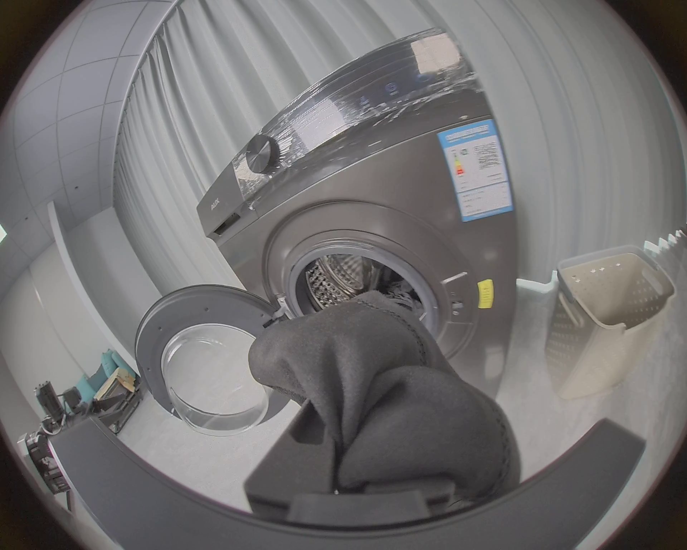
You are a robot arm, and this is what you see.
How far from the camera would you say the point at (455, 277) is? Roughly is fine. 26 centimetres
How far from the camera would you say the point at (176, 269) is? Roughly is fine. 173 centimetres
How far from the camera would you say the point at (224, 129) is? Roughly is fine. 72 centimetres
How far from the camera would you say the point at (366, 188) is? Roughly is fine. 23 centimetres
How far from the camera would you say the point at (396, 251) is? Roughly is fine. 28 centimetres
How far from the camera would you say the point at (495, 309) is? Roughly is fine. 25 centimetres
